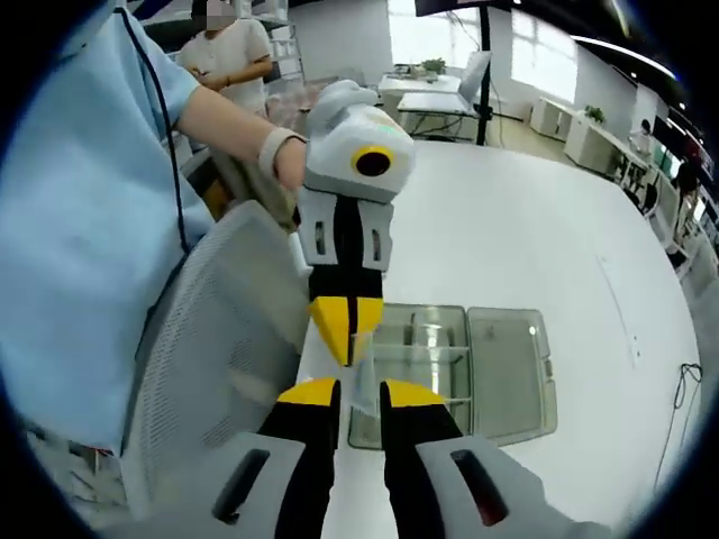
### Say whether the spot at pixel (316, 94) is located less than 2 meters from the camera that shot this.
yes

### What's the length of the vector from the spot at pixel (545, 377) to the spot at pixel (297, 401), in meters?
0.280 meters

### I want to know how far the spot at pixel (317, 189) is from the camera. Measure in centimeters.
16.6 centimeters

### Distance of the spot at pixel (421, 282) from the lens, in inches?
13.2 inches

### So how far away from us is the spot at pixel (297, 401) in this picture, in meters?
0.083 meters

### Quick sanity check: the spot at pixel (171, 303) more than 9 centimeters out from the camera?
yes

